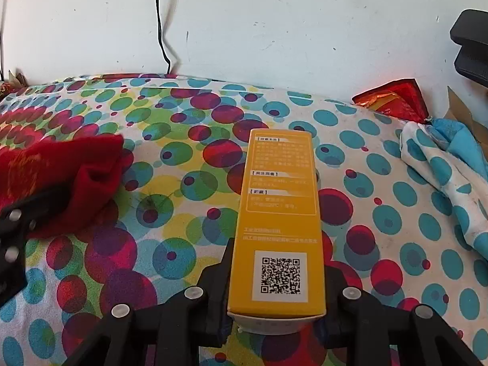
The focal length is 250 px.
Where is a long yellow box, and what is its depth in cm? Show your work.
Location: (279, 225)
Endpoints: (237, 223), (320, 225)
Span in the image = sqrt((320 - 237)^2 + (225 - 223)^2) = 83 px
Real span: about 2.9 cm
Depth = focal length * real span / span in the image = 250 * 2.9 / 83 = 8.7 cm
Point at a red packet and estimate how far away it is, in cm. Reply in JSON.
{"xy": [397, 101], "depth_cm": 22.4}
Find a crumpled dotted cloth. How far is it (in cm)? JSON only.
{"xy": [453, 169], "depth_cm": 15.6}
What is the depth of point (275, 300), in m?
0.07
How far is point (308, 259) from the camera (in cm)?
7.6
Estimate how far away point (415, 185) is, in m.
0.18
